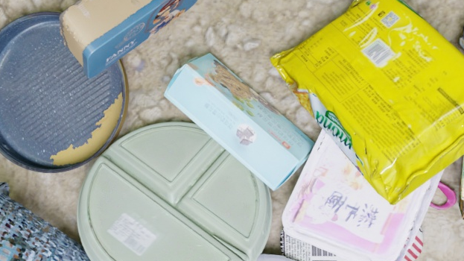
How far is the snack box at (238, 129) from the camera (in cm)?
79.3
